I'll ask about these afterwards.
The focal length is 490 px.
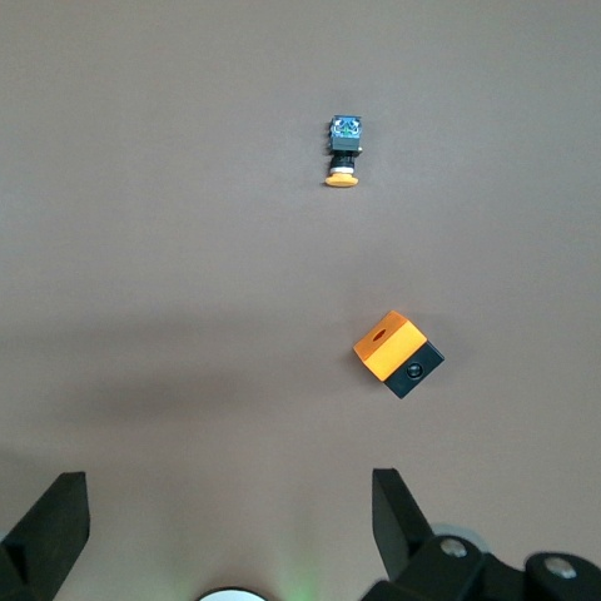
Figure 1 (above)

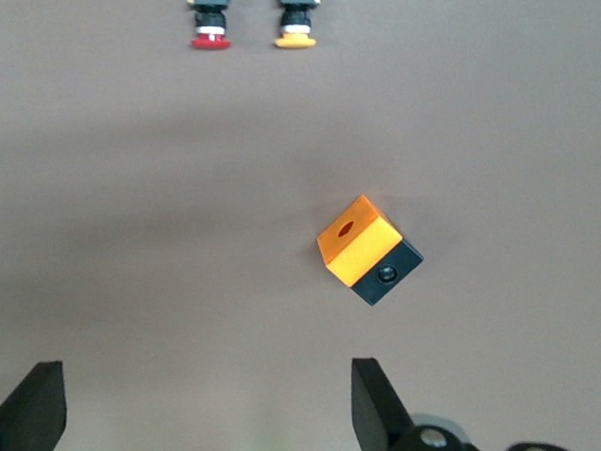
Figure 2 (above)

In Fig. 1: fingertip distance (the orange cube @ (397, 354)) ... 429 millimeters
